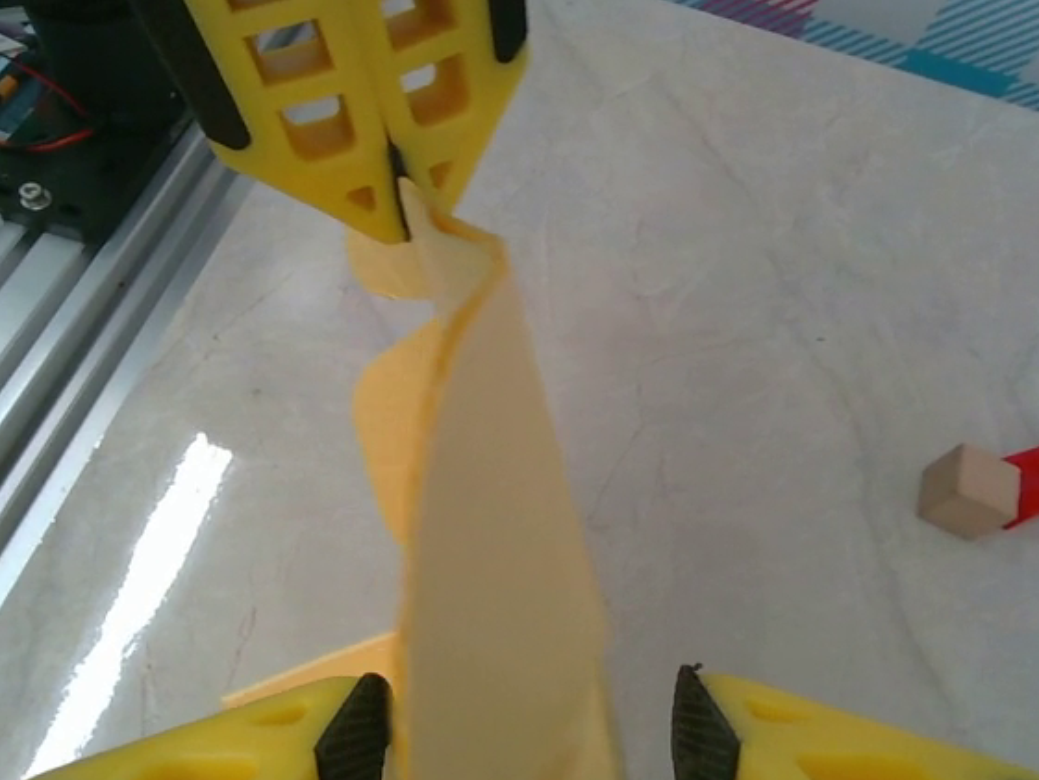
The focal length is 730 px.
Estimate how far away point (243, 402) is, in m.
0.34
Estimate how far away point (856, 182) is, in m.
0.47
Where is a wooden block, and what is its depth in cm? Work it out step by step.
Position in the image: (967, 497)
Endpoints: (951, 533), (989, 452)
Size in pixels = sqrt((989 - 951)^2 + (533 - 452)^2) = 89 px
Real size: about 4.2 cm
Depth = focal length * real size / size in pixels = 730 * 4.2 / 89 = 34.4 cm
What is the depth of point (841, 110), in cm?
50.4
